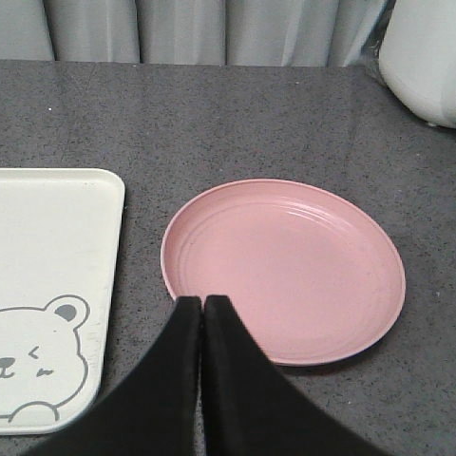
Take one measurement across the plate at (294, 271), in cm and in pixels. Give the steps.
Physical span ~ 19.6 cm
Edge pixels: (187, 203), (387, 330)
Apparent span = sqrt((387 - 187)**2 + (330 - 203)**2) = 237 px
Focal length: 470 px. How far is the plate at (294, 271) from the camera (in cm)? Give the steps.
Distance = focal length * physical span / apparent span = 470 * 19.6 / 237 = 38.9 cm
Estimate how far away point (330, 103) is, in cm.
64.2
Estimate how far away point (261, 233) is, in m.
0.437
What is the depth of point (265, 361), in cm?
8.6
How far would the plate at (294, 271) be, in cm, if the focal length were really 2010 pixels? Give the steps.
Distance = focal length * physical span / apparent span = 2010 * 19.6 / 237 = 166.2 cm
